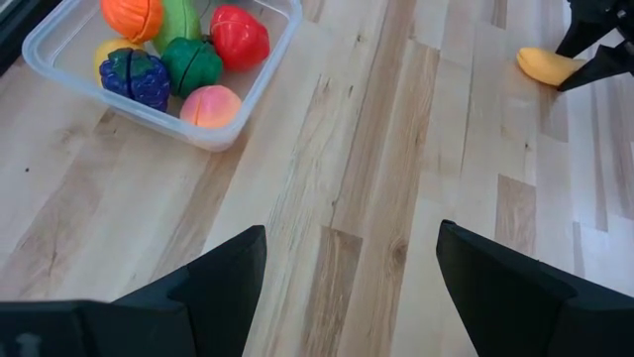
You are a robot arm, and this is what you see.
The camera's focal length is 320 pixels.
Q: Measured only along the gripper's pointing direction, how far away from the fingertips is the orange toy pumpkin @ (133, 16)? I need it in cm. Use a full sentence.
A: Measured along the approach axis, the fingertips are short of the orange toy pumpkin @ (133, 16) by 19.1 centimetres.
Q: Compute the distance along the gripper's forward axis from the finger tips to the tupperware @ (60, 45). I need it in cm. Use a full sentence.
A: The forward distance from the fingertips along the tool axis to the tupperware @ (60, 45) is 17.3 centimetres.
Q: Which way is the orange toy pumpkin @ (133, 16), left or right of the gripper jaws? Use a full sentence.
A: Aligning the TCP with the orange toy pumpkin @ (133, 16) requires a shift to the left.
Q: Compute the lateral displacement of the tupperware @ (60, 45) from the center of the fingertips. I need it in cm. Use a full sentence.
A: The sideways correction needed to align the end effector with the tupperware @ (60, 45) is 21.3 centimetres to the left.
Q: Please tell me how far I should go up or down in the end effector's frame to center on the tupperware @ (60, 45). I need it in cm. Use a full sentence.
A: The up/down move of the end effector in its own frame that lines it up with the tupperware @ (60, 45) is 7.1 centimetres up.
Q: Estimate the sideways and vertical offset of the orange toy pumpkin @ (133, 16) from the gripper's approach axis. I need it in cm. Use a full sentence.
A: To line the gripper up with the orange toy pumpkin @ (133, 16) in its own frame, it should move 16.2 centimetres to the left and 9.4 centimetres up.
